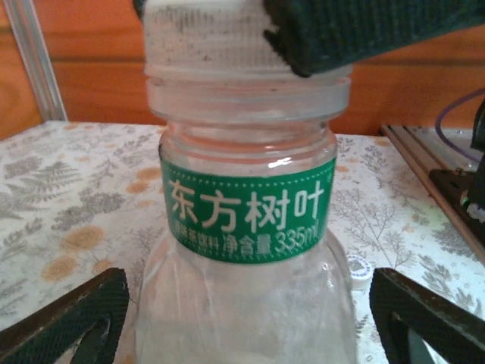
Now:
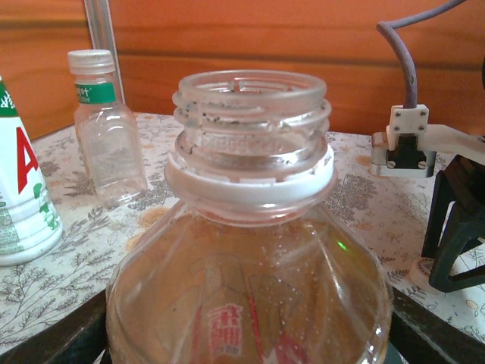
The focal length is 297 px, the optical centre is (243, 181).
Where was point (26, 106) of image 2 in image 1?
out of view
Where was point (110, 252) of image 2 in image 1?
[22, 281]
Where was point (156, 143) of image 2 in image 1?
[93, 155]
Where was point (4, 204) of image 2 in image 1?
out of view
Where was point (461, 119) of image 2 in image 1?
[398, 114]
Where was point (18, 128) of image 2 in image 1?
out of view
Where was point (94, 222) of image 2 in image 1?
[9, 249]
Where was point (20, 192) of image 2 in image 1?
out of view
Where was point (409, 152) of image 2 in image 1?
moved
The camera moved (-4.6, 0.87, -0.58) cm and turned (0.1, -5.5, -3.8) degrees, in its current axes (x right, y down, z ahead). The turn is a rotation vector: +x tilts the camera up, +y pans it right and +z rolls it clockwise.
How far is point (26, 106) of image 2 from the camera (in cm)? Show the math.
Match in image 1: out of view, so can't triangulate
Depth by eye ≈ 53.4 cm
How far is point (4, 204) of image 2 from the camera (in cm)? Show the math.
Match in image 1: out of view, so can't triangulate
Depth by eye ≈ 22.8 cm
